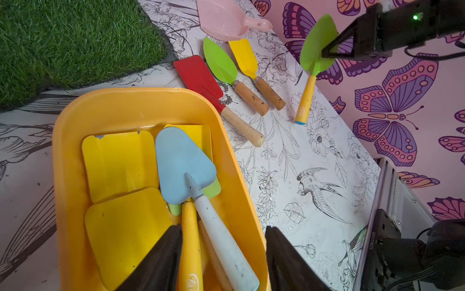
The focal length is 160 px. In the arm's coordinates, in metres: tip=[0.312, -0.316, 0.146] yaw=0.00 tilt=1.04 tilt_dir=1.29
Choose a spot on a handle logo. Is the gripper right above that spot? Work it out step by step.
Handle logo: at (192, 280)
Spot straight below the gripper: (180, 237)
Offset right in the image ~ 0.010 m
Offset up in the image ~ -0.036 m
Image right, in the arm's axes = (cos(yaw), sin(yaw)) = (cos(0.00), sin(0.00)) = (1.000, 0.000)
Image up, in the arm's axes = (-sin(yaw), cos(yaw)) = (0.000, 1.000)
Move = offset right * image right + offset up * image up = 0.010 * (1.000, 0.000) + (-0.036) * (0.000, 1.000) = (0.010, -0.036) m
Goal = tip + move = (0.312, -0.316) + (0.010, -0.036) = (0.322, -0.352) m
Length of the move = sqrt(0.010**2 + (-0.036)**2) = 0.037 m
Lined up (within 0.02 m)? 0.037 >= 0.02, so no
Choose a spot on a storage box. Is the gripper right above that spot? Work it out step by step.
Storage box: at (113, 100)
Spot straight below the gripper: (180, 237)
Offset right in the image ~ -0.097 m
Offset up in the image ~ 0.120 m
Image right, in the arm's axes = (cos(yaw), sin(yaw)) = (cos(0.00), sin(0.00)) = (1.000, 0.000)
Image up, in the arm's axes = (-sin(yaw), cos(yaw)) = (0.000, 1.000)
Move = offset right * image right + offset up * image up = -0.097 * (1.000, 0.000) + 0.120 * (0.000, 1.000) = (-0.097, 0.120) m
Goal = tip + move = (0.312, -0.316) + (-0.097, 0.120) = (0.215, -0.196) m
Length of the move = sqrt((-0.097)**2 + 0.120**2) = 0.154 m
Lined up (within 0.02 m)? 0.154 >= 0.02, so no
